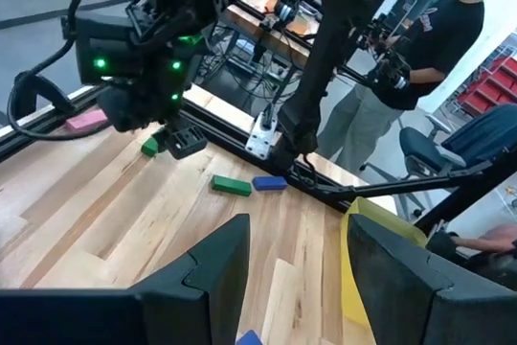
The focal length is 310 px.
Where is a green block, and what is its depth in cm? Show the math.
Location: (226, 185)
Opposite edges: (211, 181), (251, 190)
Size in the image = sqrt((251 - 211)**2 + (190 - 181)**2) = 41 px
Physical size ~ 7.8 cm
Depth = focal length * physical size / size in the image = 310 * 7.8 / 41 = 59.0 cm
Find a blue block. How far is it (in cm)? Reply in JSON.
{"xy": [264, 182], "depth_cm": 62.4}
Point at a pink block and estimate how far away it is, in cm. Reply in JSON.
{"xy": [85, 121], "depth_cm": 50.6}
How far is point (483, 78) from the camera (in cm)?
462.3
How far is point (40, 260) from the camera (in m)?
0.348
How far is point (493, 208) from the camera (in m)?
3.691
